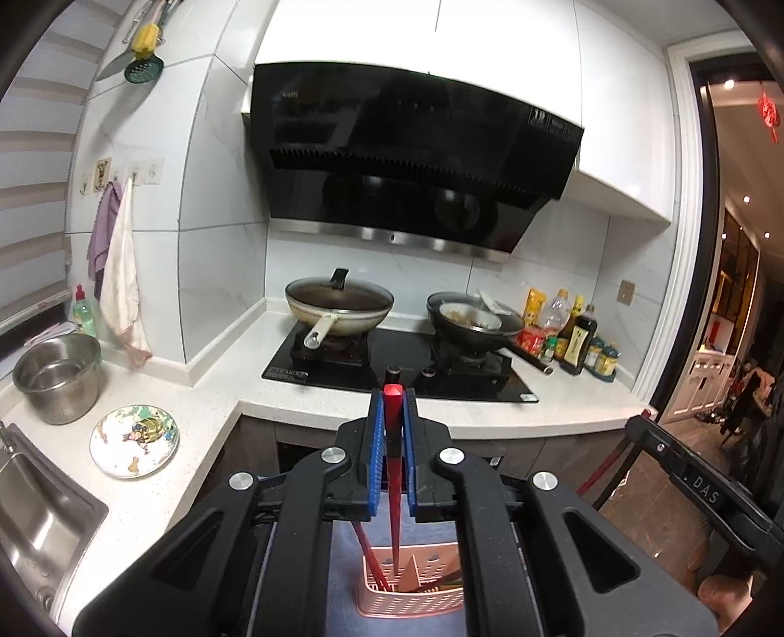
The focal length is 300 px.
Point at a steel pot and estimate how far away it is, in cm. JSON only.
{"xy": [338, 306], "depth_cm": 79.3}
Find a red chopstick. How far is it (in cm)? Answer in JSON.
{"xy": [393, 392], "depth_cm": 11.8}
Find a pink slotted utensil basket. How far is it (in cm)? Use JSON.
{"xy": [431, 565], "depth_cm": 29.6}
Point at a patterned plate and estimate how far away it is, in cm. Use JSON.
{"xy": [151, 445], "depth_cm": 37.8}
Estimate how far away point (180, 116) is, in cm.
39.8
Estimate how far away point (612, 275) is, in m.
1.08
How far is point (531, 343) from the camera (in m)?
1.06
